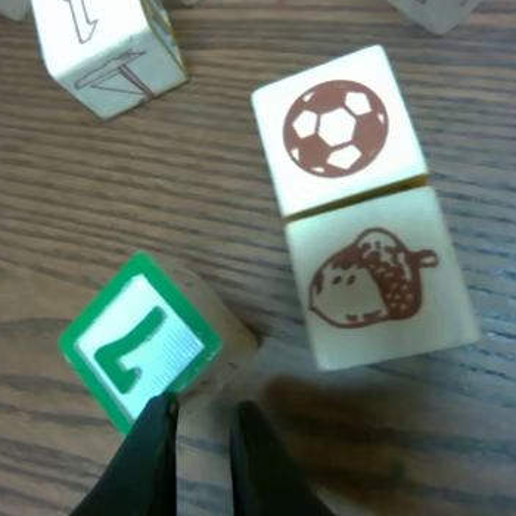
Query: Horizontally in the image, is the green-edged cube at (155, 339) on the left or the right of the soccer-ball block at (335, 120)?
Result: left
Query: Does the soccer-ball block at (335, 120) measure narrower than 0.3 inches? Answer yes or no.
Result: no
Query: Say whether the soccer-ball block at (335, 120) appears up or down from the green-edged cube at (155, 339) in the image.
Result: up
